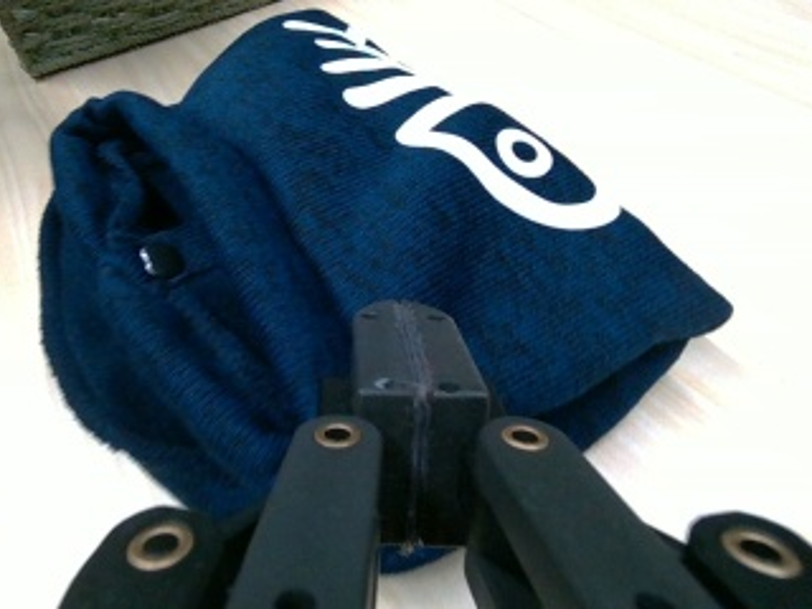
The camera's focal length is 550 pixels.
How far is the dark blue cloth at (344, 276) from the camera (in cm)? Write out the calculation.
True span ≈ 15.6 cm
Edge pixels: (162, 483), (493, 109)
Apparent span = √((493 - 162)² + (483 - 109)²) = 499 px
Depth = focal length × true span / apparent span = 550 × 15.6 / 499 = 17.2 cm
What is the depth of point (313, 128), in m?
0.173
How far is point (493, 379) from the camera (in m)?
0.139
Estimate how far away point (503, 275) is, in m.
0.157
